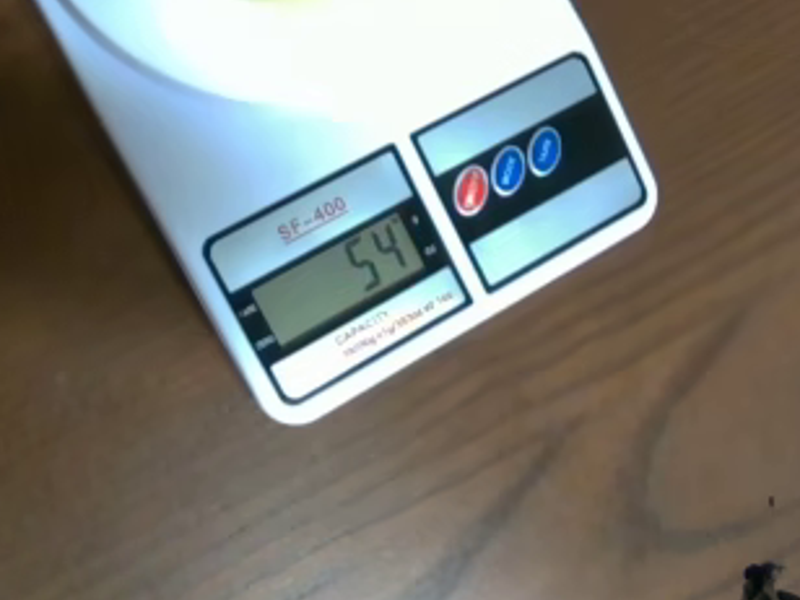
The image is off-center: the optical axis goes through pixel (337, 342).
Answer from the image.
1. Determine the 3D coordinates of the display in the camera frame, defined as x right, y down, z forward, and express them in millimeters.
[9, -24, 255]
